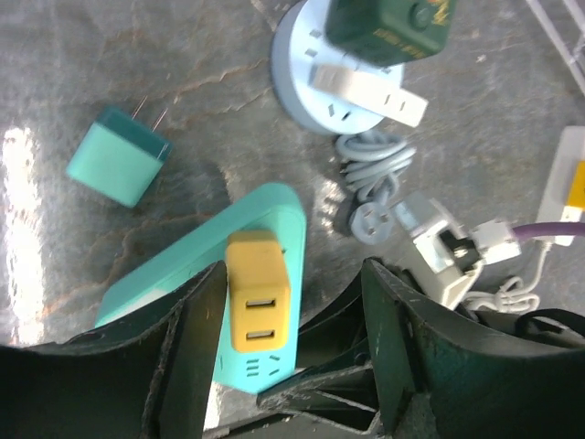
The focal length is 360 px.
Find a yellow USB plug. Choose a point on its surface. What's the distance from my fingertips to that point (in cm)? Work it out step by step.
Where the fingertips would meet: pixel (293, 266), depth ≈ 14.9 cm
Yellow USB plug: pixel (254, 258), depth ≈ 15.7 cm
Ahead = object depth - fingertip depth = 15.7 - 14.9 = 0.8 cm
Right of the fingertips ≈ -1.7 cm
Down from the fingertips ≈ -0.2 cm
Straight-line distance = √(ahead² + right² + down²) = √(0.8² + (-1.7)² + (-0.2)²) = 1.9 cm
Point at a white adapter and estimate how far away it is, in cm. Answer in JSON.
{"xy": [553, 210], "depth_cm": 47.3}
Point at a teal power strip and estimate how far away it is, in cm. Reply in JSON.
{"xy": [271, 208], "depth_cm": 17.4}
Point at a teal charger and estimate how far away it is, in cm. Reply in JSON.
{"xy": [121, 155], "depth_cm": 19.6}
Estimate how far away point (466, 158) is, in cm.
38.6
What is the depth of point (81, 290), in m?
0.225
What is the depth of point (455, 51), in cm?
34.4
